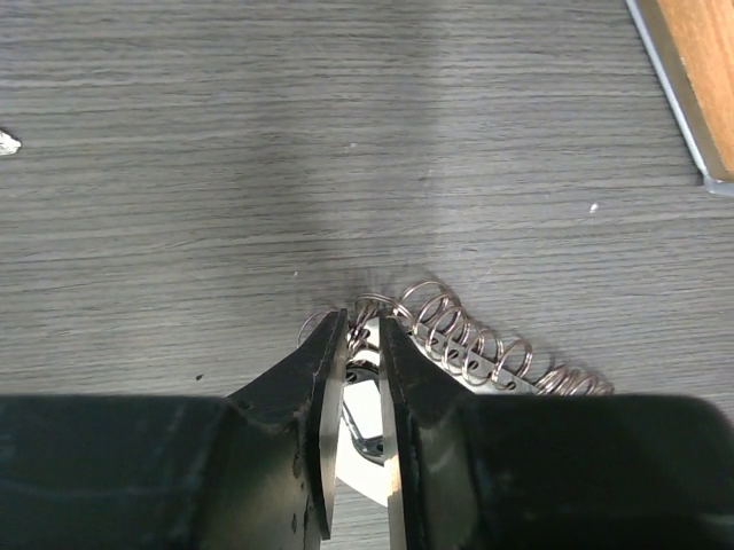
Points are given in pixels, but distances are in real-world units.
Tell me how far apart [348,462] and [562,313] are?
108 mm

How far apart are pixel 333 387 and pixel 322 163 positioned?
7.7 centimetres

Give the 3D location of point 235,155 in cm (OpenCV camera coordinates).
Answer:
(-4.3, -3.9, 14.6)

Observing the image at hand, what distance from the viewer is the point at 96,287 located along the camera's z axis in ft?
0.50

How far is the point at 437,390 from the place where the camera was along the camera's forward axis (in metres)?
0.09

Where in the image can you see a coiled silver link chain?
[482,338]

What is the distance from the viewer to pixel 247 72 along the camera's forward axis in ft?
0.46

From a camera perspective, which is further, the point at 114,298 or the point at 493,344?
the point at 493,344

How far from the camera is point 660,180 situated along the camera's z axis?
0.546 feet

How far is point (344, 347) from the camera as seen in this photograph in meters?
0.15

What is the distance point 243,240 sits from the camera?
0.508 ft

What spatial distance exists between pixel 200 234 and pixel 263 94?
5.1 cm

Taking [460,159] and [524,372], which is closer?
[460,159]

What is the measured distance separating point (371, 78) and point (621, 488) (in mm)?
138

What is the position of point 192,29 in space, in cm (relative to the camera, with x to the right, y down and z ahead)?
(-5.3, -7.4, 13.3)

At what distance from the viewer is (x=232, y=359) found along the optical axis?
168mm

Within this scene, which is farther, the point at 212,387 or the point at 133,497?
the point at 212,387

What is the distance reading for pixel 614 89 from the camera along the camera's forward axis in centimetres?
15.4
